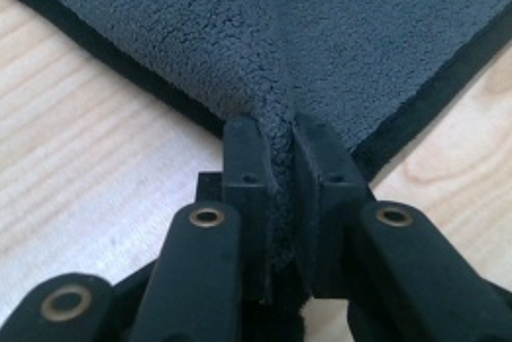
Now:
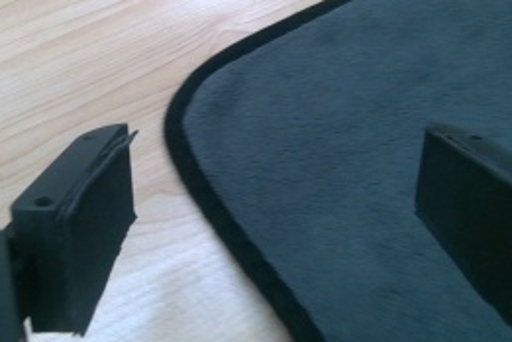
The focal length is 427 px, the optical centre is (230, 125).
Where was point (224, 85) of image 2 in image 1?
out of view
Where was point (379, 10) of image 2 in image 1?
out of view
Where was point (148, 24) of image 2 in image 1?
out of view
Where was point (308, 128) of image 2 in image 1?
out of view
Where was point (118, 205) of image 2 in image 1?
on the gripper
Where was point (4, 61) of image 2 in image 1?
out of view
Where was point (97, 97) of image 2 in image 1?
out of view
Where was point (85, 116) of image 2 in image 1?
out of view
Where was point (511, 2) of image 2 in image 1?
out of view
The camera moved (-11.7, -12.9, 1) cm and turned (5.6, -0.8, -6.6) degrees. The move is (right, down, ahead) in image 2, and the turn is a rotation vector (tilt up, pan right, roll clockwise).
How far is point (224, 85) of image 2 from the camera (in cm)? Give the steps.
Same point in image 1: out of view, so can't triangulate
Depth by eye ≈ 20.7 cm
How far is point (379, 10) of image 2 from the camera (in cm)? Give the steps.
Same point in image 1: out of view, so can't triangulate
Depth by eye ≈ 23.8 cm
